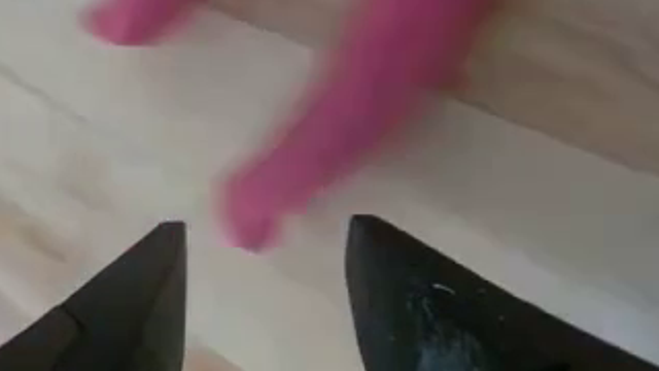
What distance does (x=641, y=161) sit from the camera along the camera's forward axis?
0.106m

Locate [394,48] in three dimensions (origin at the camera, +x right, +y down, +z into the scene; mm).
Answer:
(9, -20, 99)

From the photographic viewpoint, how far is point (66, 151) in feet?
0.604

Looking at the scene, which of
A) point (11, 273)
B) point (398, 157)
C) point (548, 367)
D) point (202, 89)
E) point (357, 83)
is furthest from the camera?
point (11, 273)

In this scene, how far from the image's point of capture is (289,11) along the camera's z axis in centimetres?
12.8

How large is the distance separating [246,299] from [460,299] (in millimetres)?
91

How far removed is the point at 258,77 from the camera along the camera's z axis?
0.451 feet

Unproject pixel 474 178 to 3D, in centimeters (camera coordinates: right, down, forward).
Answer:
(2.4, -0.2, 12.1)

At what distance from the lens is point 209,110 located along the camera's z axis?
148mm

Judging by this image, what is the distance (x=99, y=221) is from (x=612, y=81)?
0.451 ft

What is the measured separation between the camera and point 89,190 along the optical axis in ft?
0.606

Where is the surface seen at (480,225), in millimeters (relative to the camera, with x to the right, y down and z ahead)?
(25, 7, 123)

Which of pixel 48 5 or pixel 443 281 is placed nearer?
pixel 443 281

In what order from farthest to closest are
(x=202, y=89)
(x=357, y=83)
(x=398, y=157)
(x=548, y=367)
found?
(x=202, y=89) → (x=398, y=157) → (x=357, y=83) → (x=548, y=367)

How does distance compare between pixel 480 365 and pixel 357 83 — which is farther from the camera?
pixel 357 83

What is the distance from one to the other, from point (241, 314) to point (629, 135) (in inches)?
3.81

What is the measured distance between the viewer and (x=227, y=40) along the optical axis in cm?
13.9

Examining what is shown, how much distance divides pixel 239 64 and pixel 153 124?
0.034 metres

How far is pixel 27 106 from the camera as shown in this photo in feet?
0.618

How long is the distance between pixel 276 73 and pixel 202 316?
0.238ft

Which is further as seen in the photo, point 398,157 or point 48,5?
point 48,5

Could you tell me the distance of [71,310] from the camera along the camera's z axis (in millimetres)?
70
